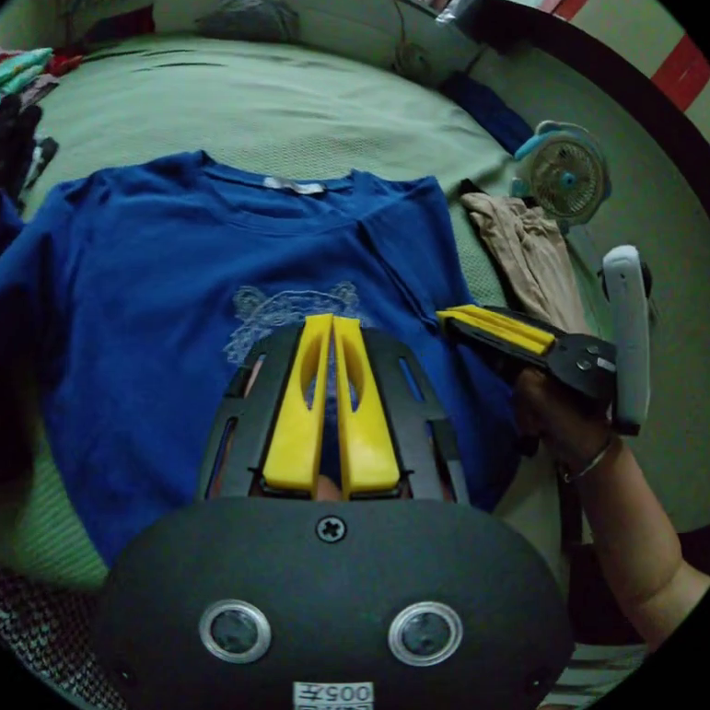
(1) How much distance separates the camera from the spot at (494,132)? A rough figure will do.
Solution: Its depth is about 46 inches.
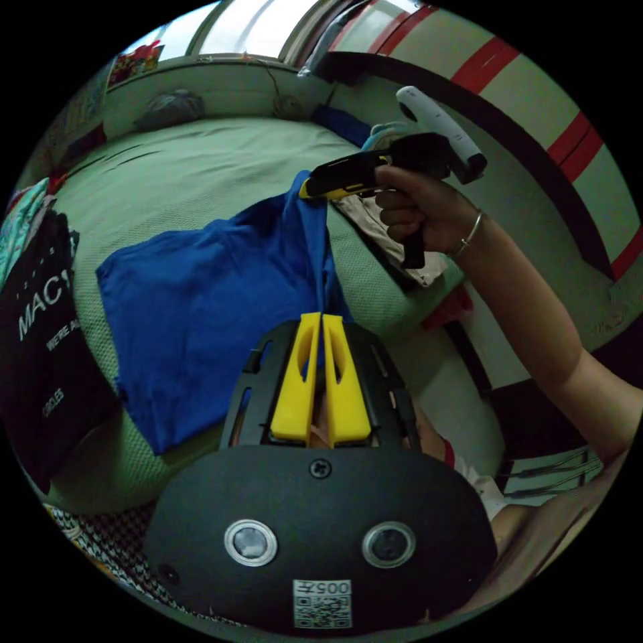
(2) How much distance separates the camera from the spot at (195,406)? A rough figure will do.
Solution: Its depth is about 11 inches.
